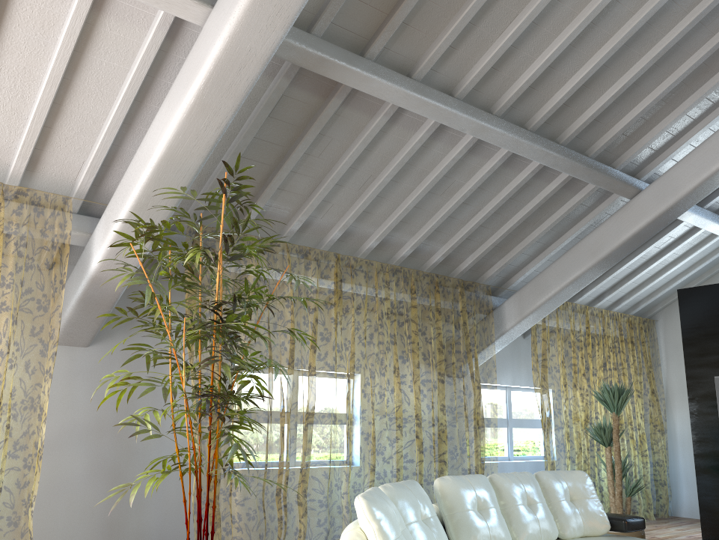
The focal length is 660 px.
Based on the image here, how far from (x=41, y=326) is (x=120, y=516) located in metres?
5.95

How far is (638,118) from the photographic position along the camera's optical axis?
223 inches

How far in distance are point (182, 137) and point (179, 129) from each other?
65mm

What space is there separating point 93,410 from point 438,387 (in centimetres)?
1064

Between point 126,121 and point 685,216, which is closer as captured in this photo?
point 126,121

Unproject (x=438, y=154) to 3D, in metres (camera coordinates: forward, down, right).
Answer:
(5.42, -0.94, 0.64)

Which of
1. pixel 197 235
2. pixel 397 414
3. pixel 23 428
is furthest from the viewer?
pixel 197 235

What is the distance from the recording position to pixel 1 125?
4.09 meters

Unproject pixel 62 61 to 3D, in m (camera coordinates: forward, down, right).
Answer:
(3.79, -1.20, -1.71)

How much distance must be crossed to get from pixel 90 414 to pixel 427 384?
22.6ft

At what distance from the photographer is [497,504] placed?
394 centimetres

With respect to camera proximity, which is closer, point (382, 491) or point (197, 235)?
point (382, 491)

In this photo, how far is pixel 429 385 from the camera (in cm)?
1120

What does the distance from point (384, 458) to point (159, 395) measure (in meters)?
5.43

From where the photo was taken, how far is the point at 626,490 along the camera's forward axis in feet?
20.6

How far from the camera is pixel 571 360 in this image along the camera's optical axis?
14.0 m

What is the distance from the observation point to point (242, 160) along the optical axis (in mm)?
4885

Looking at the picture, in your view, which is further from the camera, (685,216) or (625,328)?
(625,328)

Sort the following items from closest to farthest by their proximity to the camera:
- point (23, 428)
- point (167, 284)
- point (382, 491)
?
point (382, 491) → point (167, 284) → point (23, 428)

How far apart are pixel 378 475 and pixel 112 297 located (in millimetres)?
6488

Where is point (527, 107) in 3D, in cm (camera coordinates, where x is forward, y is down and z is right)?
(526, -128, 133)

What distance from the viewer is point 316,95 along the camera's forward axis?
15.0 feet

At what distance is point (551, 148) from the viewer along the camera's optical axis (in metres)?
5.42
